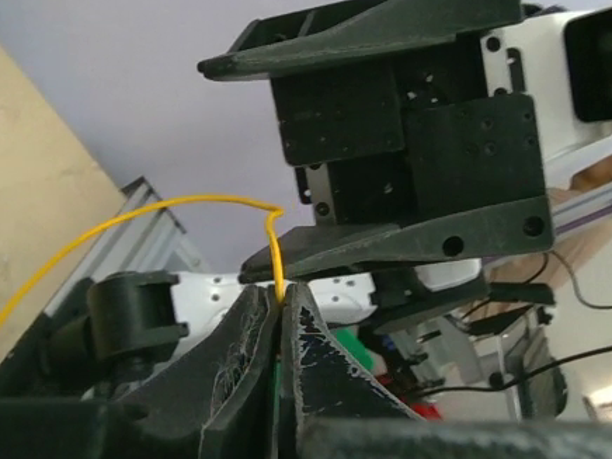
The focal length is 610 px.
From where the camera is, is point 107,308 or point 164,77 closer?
point 107,308

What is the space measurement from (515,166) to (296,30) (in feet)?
0.32

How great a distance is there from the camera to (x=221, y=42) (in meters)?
0.71

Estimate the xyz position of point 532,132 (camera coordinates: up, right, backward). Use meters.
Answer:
(0.036, 0.084, -0.221)

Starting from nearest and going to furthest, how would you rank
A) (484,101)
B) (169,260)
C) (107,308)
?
1. (484,101)
2. (107,308)
3. (169,260)

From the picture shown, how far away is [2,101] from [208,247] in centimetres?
32.5

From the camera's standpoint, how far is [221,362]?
9.3 cm

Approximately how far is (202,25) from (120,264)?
29.7 centimetres

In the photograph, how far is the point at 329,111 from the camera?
0.749 ft

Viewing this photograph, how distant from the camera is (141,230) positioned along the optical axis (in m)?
0.77

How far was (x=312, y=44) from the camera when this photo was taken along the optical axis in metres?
0.18

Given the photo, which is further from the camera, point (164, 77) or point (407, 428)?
point (164, 77)

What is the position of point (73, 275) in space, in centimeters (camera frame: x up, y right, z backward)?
(-4.9, -24.9, -65.1)

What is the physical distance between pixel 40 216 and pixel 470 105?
0.55 meters

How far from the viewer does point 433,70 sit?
233mm

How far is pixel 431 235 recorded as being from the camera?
8.30 inches

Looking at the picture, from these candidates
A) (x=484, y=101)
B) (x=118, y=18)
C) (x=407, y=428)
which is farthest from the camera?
(x=118, y=18)

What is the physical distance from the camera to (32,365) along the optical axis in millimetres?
557

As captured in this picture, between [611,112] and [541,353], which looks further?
[541,353]

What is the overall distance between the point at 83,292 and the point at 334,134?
19.40 inches

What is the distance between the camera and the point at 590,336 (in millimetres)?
2418

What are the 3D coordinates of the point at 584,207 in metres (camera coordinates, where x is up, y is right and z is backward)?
(0.027, 0.331, -0.710)

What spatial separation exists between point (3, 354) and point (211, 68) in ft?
1.57
